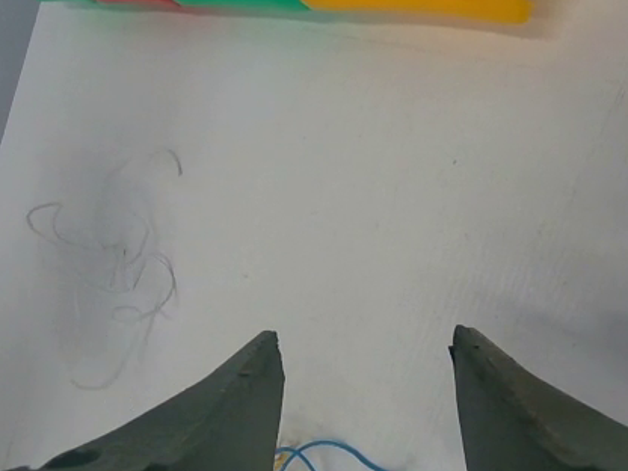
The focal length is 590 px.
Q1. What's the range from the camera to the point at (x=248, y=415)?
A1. Approx. 0.106 m.

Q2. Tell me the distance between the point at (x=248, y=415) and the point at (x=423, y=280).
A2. Approx. 0.164 m.

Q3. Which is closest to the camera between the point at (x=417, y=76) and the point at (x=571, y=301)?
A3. The point at (x=571, y=301).

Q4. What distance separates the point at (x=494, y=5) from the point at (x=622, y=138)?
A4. Approx. 0.068 m.

